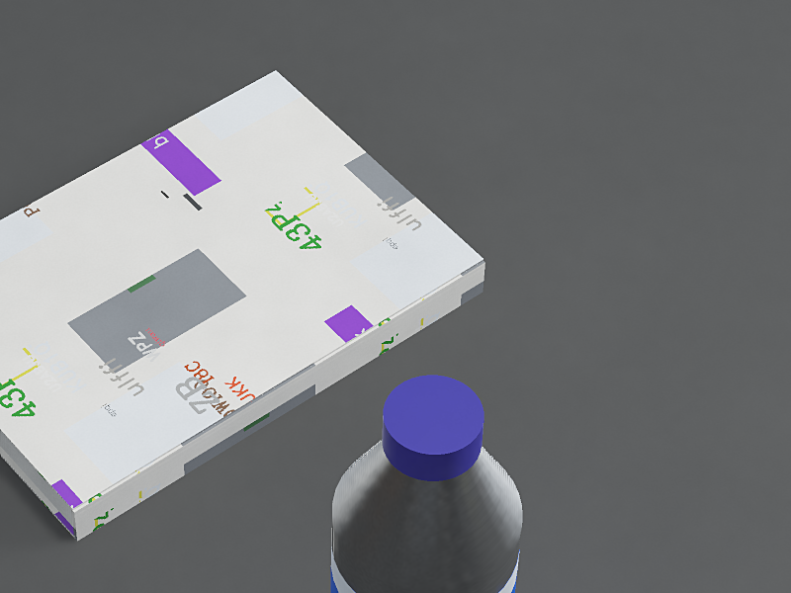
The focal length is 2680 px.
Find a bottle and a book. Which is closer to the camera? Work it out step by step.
Bottle: pixel (426, 501), depth ≈ 80.0 cm
Book: pixel (205, 296), depth ≈ 100.6 cm
Comparison: 80.0 < 100.6
Answer: bottle
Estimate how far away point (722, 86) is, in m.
1.114
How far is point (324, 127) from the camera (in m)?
1.066
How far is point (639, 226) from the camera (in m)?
1.061
